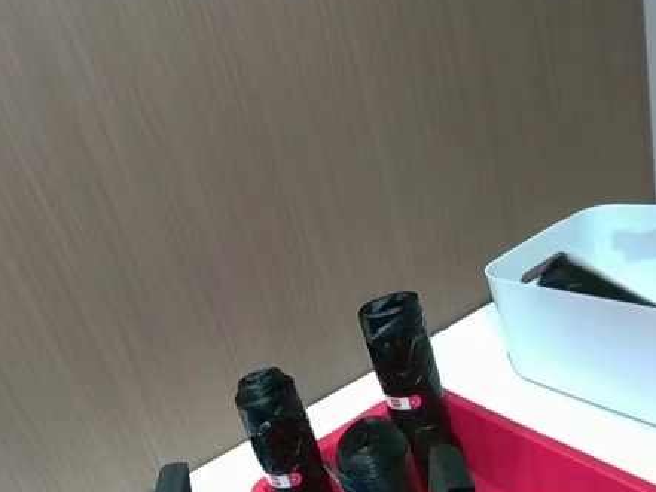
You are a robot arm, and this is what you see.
Would you say the spot at x=92, y=98 is behind the spot at x=484, y=241, depth-wise, from the camera's view? Answer: nope
What's the depth of the spot at x=51, y=173 in this frame? Answer in m. Answer: 0.483
Estimate how far the spot at x=92, y=98 lies from the spot at x=219, y=103 in the physical scene. Answer in m. Answer: 0.114
Any idea how far the spot at x=51, y=173 is from the spot at x=256, y=303? Answer in m. Answer: 0.230
What is the depth value of the spot at x=256, y=303? Answer in m. Answer: 0.595
What's the z-distance of the spot at x=325, y=162 from the camera? Answer in m. Answer: 0.613
Please tell me the depth of the spot at x=219, y=103 as seen from the camera. Answer in m. Answer: 0.549
